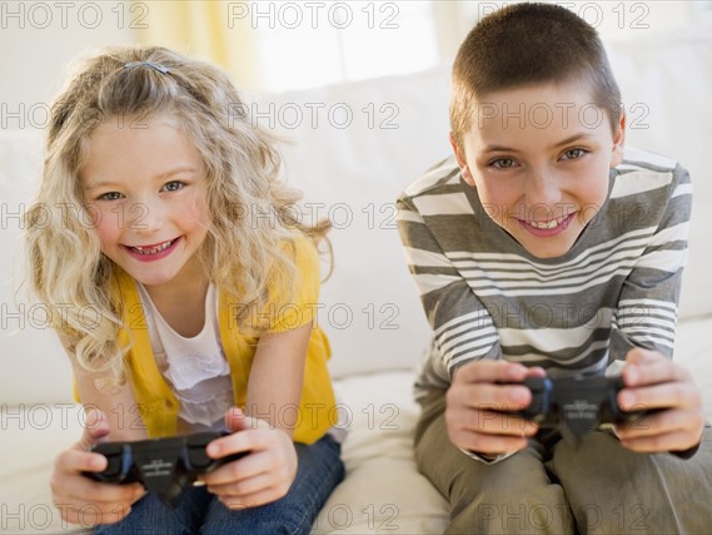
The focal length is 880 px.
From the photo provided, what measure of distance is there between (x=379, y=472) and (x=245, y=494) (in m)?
0.27

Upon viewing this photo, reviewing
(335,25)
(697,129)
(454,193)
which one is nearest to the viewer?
(454,193)

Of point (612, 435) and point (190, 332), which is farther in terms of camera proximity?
point (190, 332)

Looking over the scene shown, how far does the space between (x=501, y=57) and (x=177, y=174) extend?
0.44 m

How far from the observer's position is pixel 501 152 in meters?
1.06

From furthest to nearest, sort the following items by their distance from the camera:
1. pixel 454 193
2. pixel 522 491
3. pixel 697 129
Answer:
pixel 697 129, pixel 454 193, pixel 522 491

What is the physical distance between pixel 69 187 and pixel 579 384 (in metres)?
0.68

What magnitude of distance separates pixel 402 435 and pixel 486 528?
0.34 m

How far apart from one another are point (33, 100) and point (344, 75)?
970 mm

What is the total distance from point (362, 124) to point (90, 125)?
0.56 metres

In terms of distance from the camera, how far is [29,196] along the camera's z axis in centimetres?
148

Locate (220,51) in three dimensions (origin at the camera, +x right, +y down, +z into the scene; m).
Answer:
(-0.38, -0.60, 2.46)

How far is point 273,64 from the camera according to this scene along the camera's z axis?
2571 millimetres

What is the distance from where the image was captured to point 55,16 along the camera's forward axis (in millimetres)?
2629

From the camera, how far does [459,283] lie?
1207 millimetres

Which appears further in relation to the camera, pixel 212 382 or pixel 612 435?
pixel 212 382

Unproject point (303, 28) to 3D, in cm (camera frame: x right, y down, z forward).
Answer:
(-15, -70, 257)

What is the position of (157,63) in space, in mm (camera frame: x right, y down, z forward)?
(-270, -277, 1192)

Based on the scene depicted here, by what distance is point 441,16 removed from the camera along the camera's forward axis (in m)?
2.53

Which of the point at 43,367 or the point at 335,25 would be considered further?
the point at 335,25

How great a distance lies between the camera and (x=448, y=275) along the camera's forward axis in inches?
47.7

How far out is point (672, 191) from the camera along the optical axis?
3.84ft

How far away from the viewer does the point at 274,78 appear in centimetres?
256
